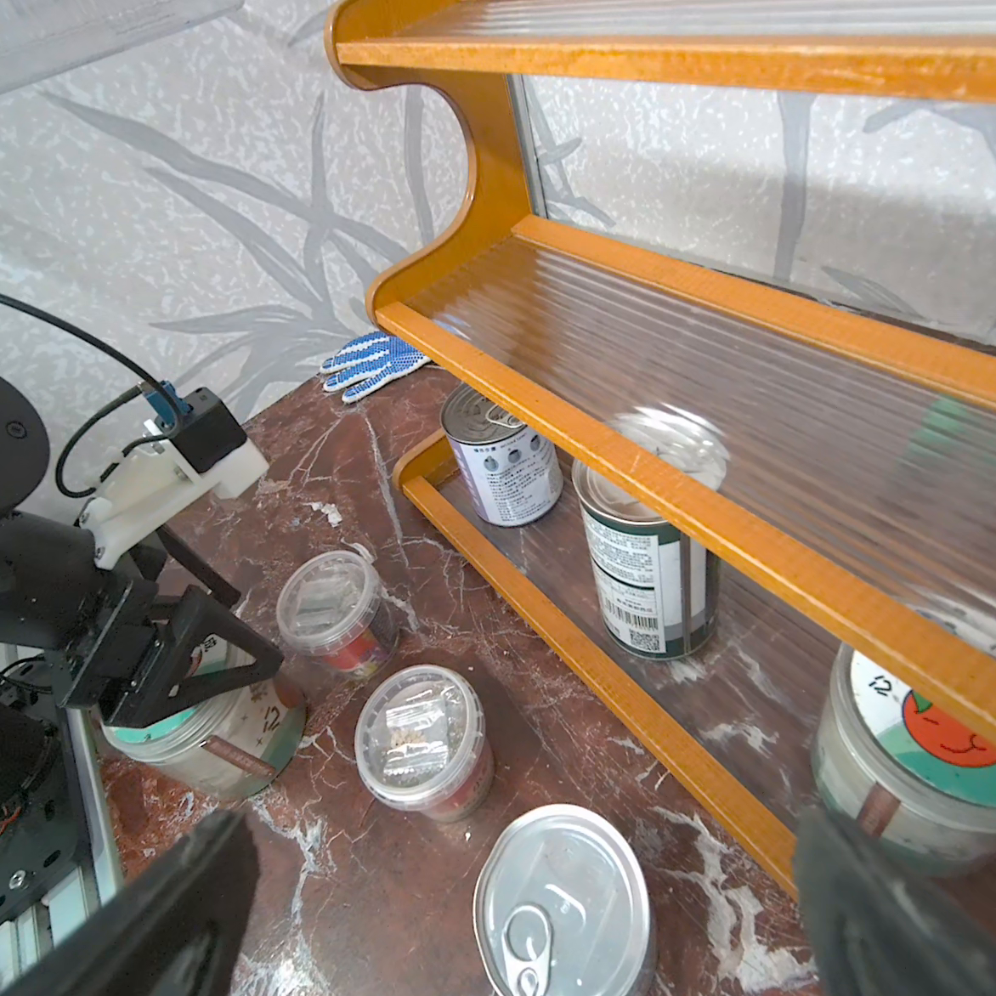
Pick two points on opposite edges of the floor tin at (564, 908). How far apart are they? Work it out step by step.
True size ≈ 7.7 cm
Edge pixels: (472, 908), (651, 908)
Size in the image = 651 - 472 = 179 px
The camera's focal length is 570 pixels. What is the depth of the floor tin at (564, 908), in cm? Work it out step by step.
Depth = focal length * true size / size in the image = 570 * 7.7 / 179 = 24.5 cm
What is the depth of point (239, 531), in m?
0.55
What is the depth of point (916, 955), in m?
0.07
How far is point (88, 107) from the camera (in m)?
0.53
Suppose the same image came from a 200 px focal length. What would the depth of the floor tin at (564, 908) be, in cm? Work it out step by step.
Depth = focal length * true size / size in the image = 200 * 7.7 / 179 = 8.6 cm
